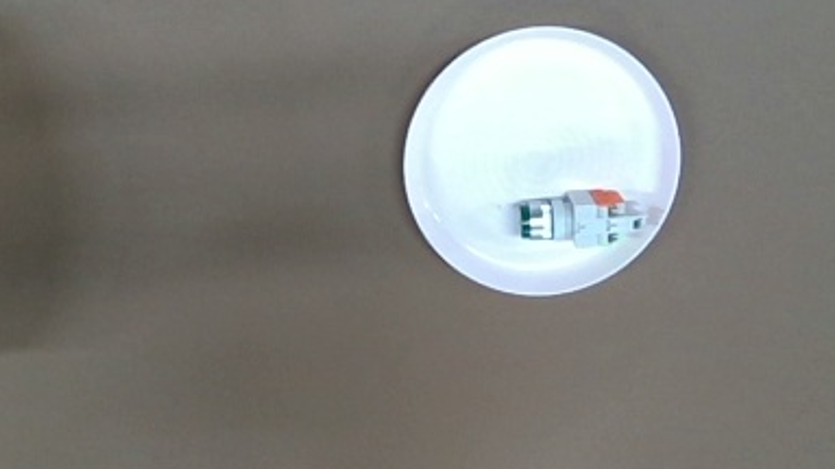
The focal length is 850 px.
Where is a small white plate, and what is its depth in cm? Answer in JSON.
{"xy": [546, 112], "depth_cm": 57.1}
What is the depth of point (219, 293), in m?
0.618
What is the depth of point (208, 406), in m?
0.644
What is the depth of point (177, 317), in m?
0.624
